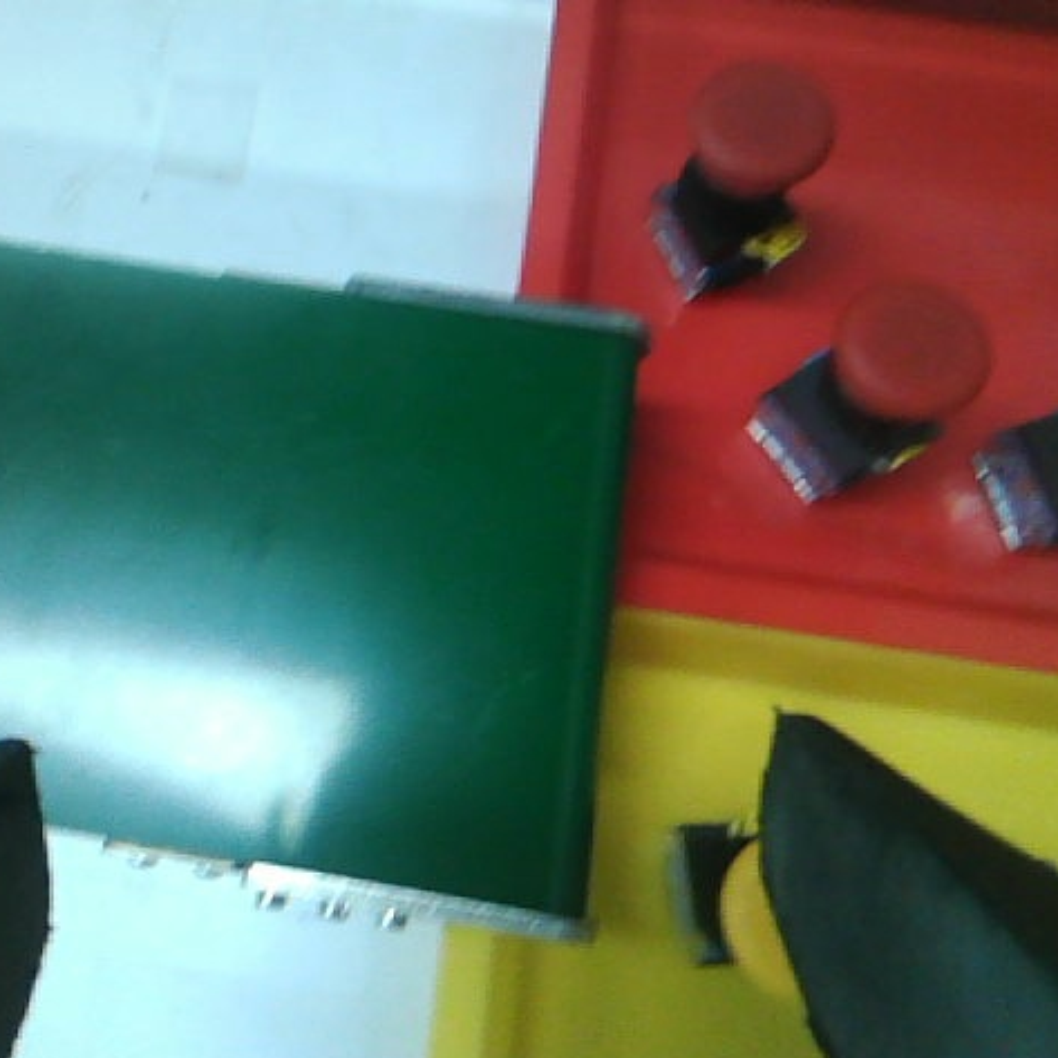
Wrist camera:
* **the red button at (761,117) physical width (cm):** 4
